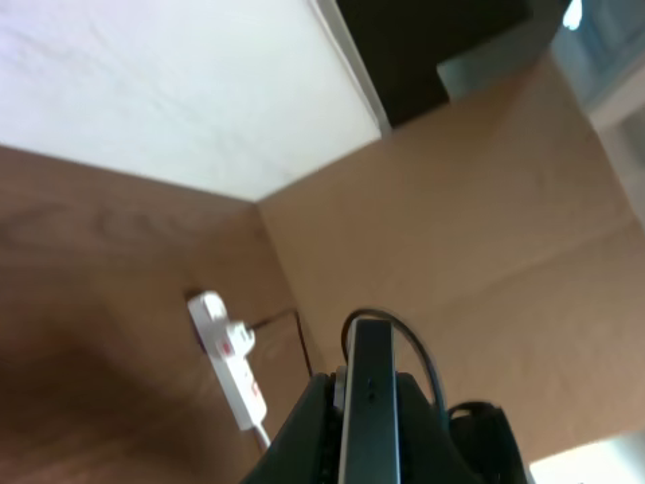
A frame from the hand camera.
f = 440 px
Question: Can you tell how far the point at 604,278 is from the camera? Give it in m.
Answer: 0.856

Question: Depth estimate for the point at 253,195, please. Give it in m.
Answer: 1.050

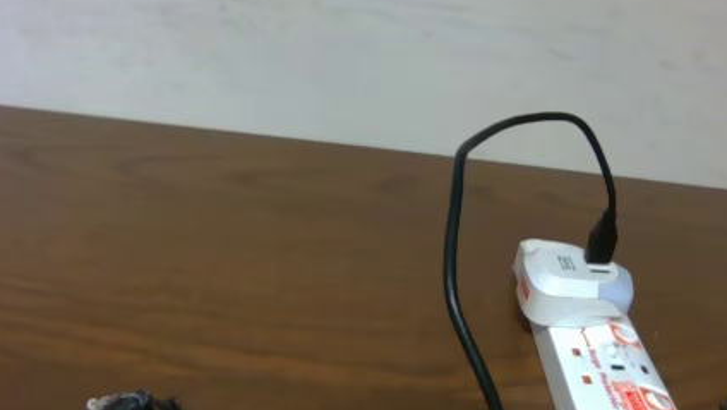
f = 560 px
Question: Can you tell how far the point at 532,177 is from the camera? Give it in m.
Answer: 0.567

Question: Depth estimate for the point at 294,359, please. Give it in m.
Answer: 0.330

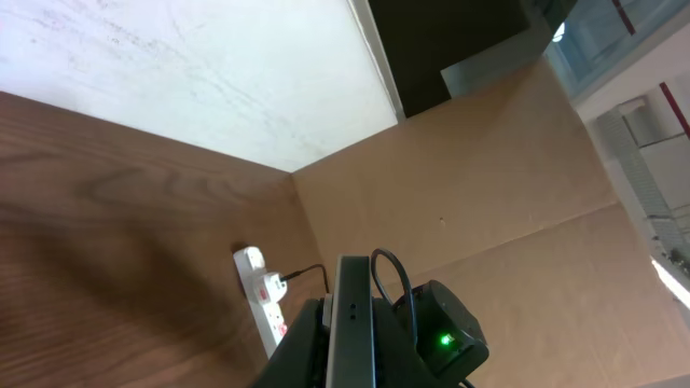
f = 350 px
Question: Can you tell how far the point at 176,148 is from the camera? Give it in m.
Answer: 0.592

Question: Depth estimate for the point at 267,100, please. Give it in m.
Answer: 0.585

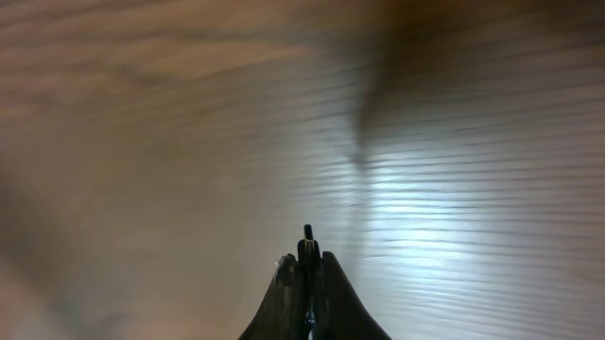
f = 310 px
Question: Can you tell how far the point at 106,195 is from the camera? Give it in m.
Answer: 0.204

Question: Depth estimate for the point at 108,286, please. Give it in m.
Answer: 0.263

